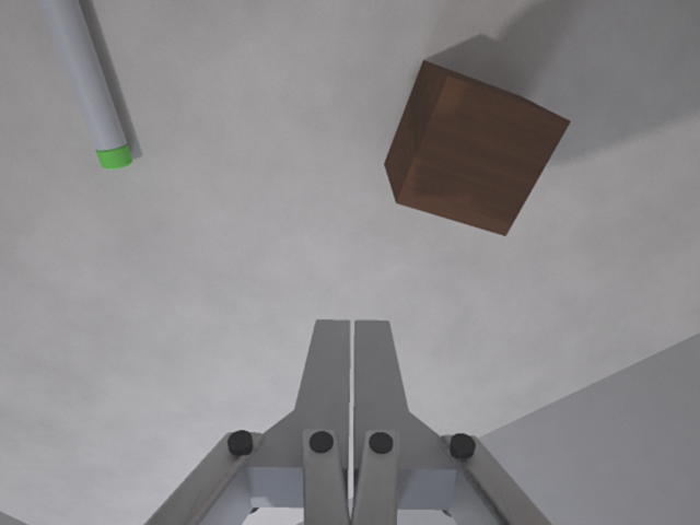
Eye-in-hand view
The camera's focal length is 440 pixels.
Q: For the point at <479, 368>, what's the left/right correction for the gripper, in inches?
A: Right: 3.6 inches.
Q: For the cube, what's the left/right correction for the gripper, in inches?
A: Right: 1.9 inches.
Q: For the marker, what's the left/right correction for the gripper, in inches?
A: Left: 4.8 inches.
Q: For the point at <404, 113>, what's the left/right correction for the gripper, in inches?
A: Right: 1.0 inches.
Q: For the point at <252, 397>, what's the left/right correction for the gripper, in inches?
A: Left: 2.9 inches.
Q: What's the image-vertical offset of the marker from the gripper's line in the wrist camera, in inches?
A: Up: 2.1 inches.
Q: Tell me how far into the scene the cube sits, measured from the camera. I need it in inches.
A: 7.1 inches.
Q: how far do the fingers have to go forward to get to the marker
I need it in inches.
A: 4.5 inches.
